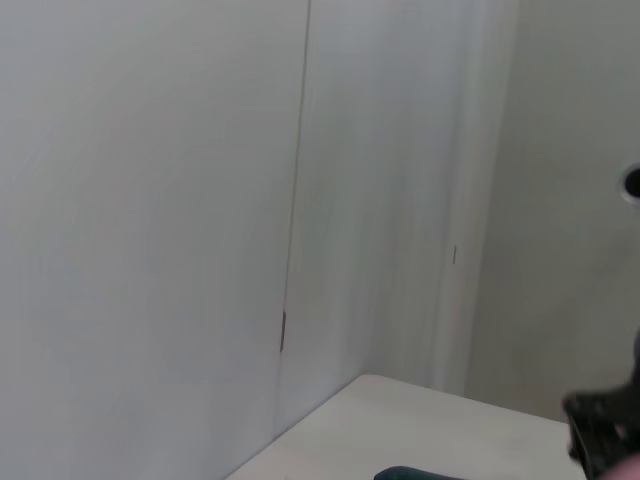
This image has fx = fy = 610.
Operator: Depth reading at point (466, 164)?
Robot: 1244 millimetres.
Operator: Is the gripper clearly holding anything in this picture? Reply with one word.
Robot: No
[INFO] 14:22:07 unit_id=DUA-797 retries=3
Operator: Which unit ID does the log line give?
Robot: The log line gives the unit ID as DUA-797.
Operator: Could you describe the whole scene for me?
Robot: Pale grey-white upright panels fill most of the view, with a thin seam running down between them. Below them is a flat, pale surface with a rounded corner, and part of a dark teal object shows at the bottom edge. At the right edge there is a dark round spot and a blurry dark shape.
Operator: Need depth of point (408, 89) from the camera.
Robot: 855 millimetres.
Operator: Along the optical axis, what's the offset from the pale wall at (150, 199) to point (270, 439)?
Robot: 244 millimetres.
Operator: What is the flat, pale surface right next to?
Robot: The pale upright panels
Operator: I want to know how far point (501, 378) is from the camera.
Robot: 1583 millimetres.
